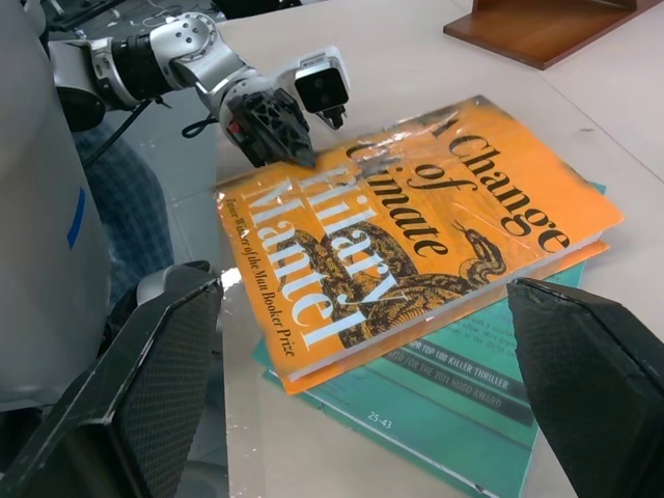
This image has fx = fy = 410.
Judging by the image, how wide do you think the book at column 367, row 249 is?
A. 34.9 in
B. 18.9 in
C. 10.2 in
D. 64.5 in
C.
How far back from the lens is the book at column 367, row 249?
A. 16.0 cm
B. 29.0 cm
B.
